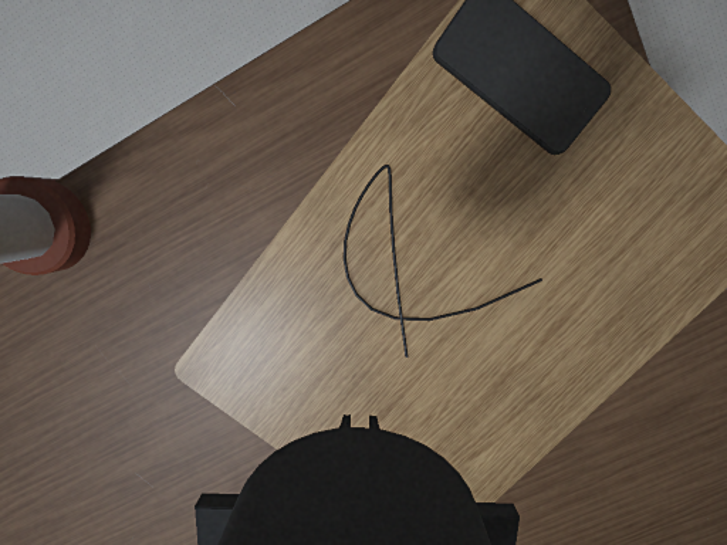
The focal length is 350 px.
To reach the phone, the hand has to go right.
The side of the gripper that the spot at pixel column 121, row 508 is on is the left.
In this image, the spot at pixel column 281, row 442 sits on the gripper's left.
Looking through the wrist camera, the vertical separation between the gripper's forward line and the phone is 21.2 centimeters up.
